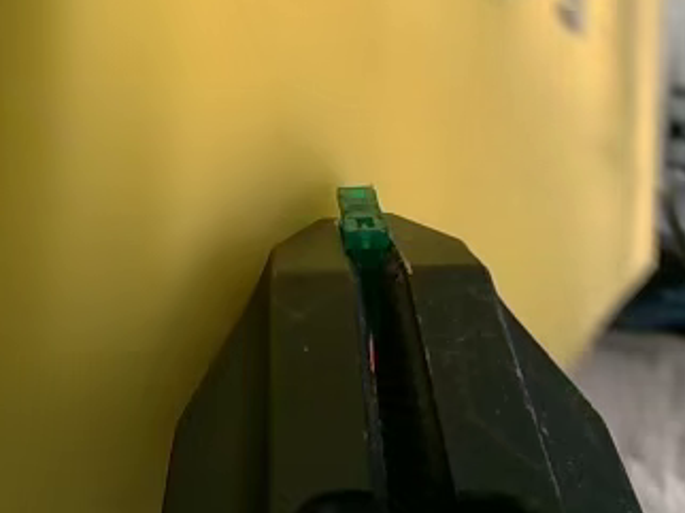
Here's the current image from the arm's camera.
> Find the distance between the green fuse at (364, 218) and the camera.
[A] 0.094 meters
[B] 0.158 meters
A
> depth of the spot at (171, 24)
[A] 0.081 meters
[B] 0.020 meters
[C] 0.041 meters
A
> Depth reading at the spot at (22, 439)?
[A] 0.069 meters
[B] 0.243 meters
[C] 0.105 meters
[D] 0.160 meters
A
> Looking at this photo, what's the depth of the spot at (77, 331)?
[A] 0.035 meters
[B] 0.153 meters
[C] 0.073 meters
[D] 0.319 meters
C
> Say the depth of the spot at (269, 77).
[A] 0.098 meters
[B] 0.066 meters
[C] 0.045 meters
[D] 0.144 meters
A
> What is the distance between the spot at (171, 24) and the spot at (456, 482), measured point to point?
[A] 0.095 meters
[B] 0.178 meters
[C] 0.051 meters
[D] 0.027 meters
C
